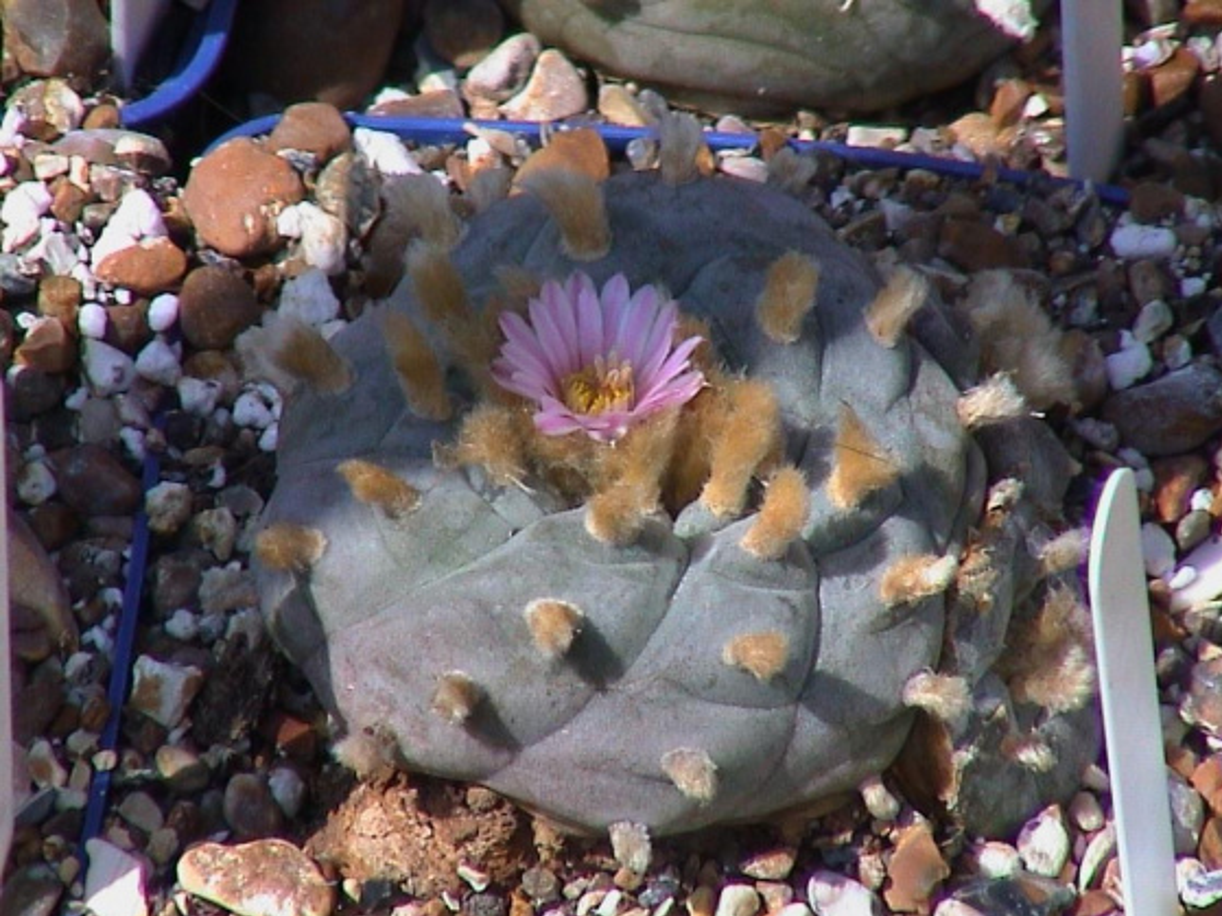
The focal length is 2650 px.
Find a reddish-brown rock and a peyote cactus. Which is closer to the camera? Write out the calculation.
Reddish-brown rock: pixel (241, 197), depth ≈ 30.2 cm
Peyote cactus: pixel (674, 519), depth ≈ 24.6 cm
Comparison: 24.6 < 30.2
Closer to the camera: peyote cactus
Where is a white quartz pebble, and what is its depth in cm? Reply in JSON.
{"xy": [849, 912], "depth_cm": 26.3}
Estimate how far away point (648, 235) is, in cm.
25.9
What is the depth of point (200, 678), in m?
0.272
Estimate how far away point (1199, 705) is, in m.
0.281
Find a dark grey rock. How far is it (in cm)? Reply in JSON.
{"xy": [1175, 409], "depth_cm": 29.7}
